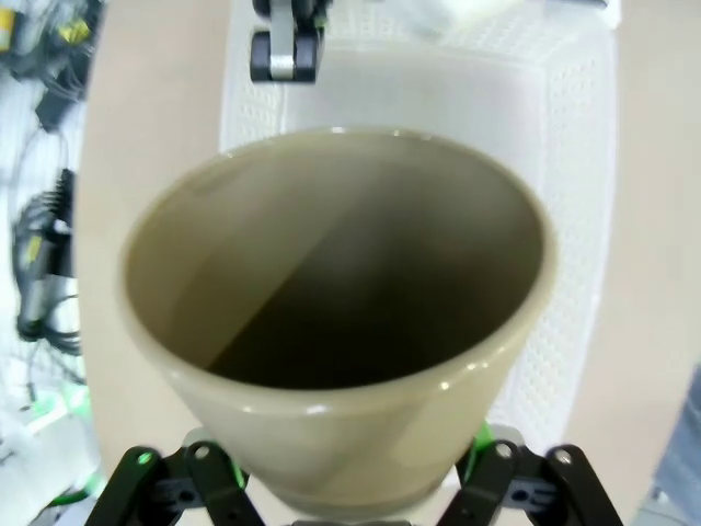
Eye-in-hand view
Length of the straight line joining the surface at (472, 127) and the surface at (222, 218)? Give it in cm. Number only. 21.0
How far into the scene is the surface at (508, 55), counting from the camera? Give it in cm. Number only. 24.2
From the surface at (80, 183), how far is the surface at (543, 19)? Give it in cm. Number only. 40.7
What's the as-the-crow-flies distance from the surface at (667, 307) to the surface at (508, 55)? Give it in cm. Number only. 24.4
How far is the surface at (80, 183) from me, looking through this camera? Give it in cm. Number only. 28.7
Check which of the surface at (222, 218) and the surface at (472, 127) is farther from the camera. surface at (472, 127)
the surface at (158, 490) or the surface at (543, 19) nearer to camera surface at (158, 490)
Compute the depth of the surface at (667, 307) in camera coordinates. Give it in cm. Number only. 26.3
